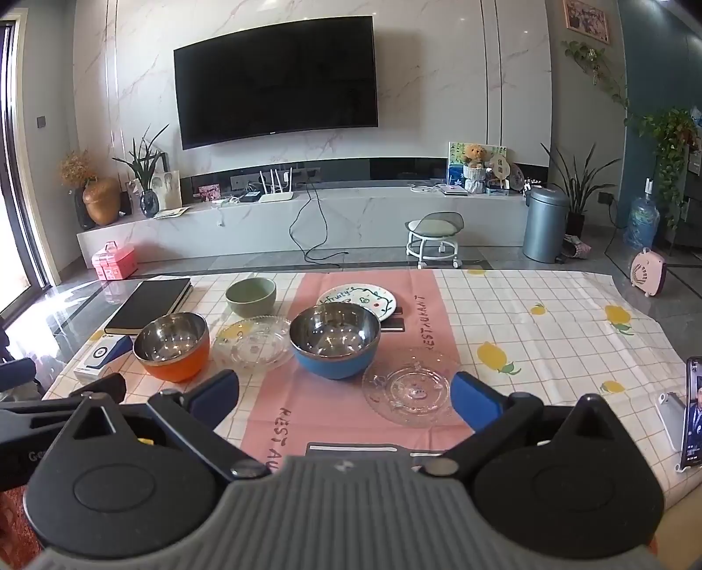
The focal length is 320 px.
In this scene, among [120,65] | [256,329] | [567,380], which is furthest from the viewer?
[120,65]

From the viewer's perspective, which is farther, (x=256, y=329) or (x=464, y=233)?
(x=464, y=233)

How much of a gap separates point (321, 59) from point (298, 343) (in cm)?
165.3

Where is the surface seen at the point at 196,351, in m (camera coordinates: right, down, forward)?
(-0.208, 0.079, 0.425)

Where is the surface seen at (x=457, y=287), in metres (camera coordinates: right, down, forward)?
(0.228, -0.015, 0.646)

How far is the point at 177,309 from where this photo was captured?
62.4 cm

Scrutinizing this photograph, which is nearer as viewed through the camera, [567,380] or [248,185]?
[567,380]

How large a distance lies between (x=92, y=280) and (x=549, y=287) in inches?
97.41

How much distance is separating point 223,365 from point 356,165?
1639 mm

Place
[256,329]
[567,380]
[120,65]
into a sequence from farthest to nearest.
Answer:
[120,65]
[256,329]
[567,380]

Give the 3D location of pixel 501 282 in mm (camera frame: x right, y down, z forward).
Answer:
(335, -27, 653)

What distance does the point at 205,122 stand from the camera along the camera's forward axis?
1.62m

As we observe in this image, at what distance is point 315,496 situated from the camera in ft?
0.16

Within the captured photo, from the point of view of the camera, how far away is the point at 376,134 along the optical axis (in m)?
1.74

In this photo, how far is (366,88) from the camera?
1.52 metres

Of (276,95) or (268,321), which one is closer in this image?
(268,321)

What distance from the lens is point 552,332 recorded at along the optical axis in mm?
498

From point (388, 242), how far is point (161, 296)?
1.37 meters

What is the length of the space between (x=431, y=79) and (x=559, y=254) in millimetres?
1235

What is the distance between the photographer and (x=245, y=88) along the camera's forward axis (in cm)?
152.0

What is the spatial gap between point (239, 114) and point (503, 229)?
164.3 centimetres

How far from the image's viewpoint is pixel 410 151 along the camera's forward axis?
177.7cm

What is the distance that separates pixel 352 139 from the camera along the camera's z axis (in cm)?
176.0
